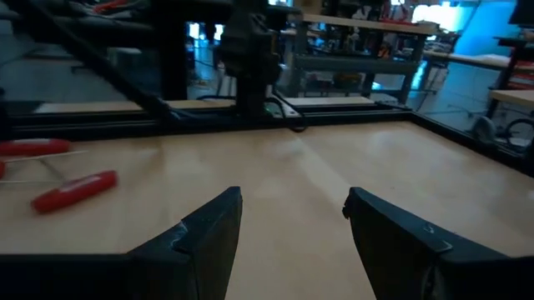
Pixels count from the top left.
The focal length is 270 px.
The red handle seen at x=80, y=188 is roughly 23 millimeters across.
